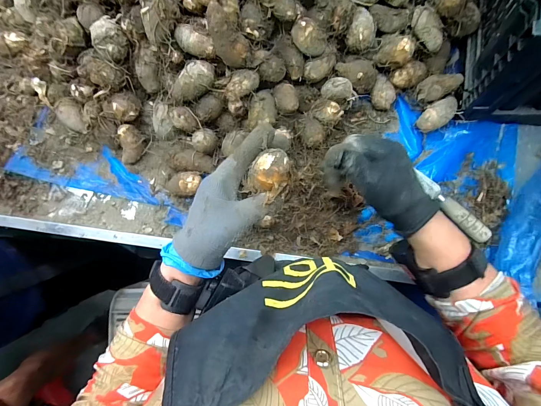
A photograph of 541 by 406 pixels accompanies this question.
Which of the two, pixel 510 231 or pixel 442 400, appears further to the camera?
pixel 510 231

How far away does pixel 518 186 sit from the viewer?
1.504 ft

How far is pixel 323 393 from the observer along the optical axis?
0.191 m

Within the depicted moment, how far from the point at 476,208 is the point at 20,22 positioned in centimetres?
83.5

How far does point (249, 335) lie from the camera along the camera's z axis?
0.229m

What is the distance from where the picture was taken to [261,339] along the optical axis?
225 mm

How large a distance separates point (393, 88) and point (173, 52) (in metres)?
0.350

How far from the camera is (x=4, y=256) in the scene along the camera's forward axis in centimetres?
56.0

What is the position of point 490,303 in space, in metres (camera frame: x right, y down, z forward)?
(0.208, 0.095, 0.274)

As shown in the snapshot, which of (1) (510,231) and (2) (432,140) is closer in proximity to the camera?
(1) (510,231)

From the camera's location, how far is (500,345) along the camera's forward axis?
271 millimetres

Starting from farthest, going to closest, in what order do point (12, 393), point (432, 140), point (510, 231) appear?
point (12, 393), point (432, 140), point (510, 231)

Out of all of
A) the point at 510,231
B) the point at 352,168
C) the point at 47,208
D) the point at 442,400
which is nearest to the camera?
the point at 442,400

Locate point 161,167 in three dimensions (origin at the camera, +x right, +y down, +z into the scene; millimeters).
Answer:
(-198, -65, 527)

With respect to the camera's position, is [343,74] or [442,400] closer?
[442,400]

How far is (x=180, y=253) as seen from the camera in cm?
29.2

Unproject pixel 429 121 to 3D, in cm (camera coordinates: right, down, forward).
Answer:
(25.6, -13.1, 46.7)

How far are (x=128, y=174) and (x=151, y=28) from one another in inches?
10.03

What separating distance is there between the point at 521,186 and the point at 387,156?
324 millimetres

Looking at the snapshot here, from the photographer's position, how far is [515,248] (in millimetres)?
408

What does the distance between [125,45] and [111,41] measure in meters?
0.023

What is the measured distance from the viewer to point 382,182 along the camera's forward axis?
0.288 m

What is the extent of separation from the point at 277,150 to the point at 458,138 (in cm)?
37.3
